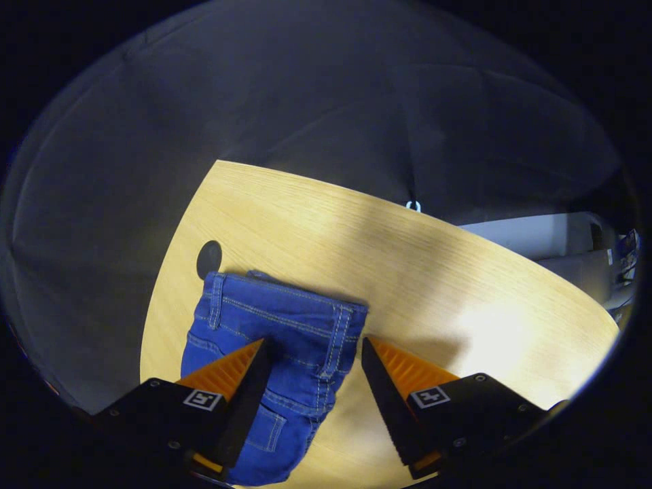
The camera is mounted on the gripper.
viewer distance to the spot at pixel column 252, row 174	0.264 metres
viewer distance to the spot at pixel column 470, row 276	0.138 metres
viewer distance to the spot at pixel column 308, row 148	0.401 metres
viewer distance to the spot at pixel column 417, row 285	0.153 metres
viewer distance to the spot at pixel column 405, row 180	0.516 metres
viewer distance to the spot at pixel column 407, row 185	0.534 metres
